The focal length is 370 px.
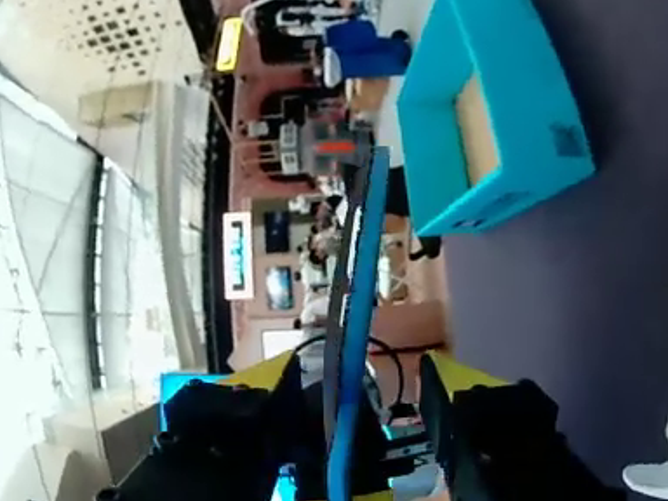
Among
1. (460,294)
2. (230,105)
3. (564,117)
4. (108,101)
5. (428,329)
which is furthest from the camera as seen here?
(230,105)

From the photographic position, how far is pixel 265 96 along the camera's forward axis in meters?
6.921

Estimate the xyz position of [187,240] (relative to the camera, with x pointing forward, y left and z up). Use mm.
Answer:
(6893, 2924, 149)

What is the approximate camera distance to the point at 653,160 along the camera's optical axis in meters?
0.253

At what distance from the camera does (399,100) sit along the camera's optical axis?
708 mm

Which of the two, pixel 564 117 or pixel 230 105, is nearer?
pixel 564 117

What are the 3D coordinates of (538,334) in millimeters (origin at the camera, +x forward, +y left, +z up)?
(506, -319, -140)

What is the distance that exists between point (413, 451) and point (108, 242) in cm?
660.2

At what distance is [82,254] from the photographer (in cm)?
506.1

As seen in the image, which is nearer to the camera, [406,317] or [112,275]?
[406,317]

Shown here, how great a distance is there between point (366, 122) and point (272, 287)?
367.1 centimetres

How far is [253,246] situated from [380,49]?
4935 mm

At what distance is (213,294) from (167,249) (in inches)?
54.60

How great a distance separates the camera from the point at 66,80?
4796 millimetres

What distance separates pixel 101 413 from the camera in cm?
464.1

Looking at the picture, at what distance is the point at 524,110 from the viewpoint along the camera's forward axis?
0.347 meters

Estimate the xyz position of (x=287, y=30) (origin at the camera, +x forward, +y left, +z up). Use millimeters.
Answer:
(4775, 751, 3275)

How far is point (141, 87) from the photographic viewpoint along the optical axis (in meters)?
5.562

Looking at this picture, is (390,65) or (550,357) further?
(390,65)

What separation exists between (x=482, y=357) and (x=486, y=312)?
0.108 metres

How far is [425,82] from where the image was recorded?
64.7cm

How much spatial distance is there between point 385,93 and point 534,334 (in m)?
4.448

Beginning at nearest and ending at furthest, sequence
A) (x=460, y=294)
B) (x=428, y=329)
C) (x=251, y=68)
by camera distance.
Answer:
(x=460, y=294)
(x=428, y=329)
(x=251, y=68)
